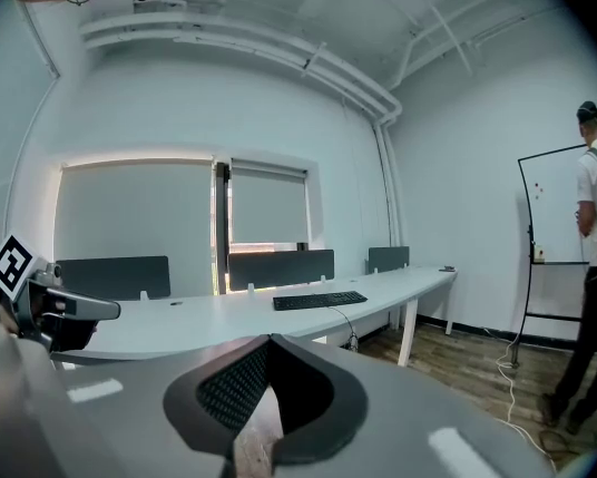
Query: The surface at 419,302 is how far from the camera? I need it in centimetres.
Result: 192.2 cm.
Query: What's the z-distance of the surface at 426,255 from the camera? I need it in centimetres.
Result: 183.5 cm.
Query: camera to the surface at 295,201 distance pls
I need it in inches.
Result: 59.7 in.
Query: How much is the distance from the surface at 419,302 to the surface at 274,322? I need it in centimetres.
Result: 224.8 cm.
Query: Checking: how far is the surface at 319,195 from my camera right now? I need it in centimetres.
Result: 142.3 cm.
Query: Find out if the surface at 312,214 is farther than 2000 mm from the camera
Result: Nope.
